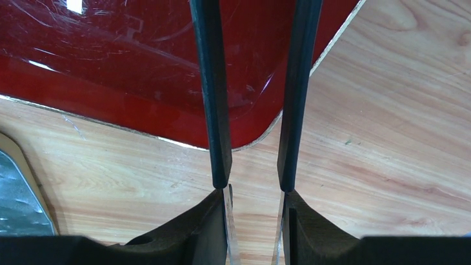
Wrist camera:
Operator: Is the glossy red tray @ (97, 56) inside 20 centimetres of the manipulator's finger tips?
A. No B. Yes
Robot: B.
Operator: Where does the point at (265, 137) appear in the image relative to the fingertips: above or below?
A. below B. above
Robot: B.
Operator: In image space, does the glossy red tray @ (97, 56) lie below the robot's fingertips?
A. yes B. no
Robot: B.
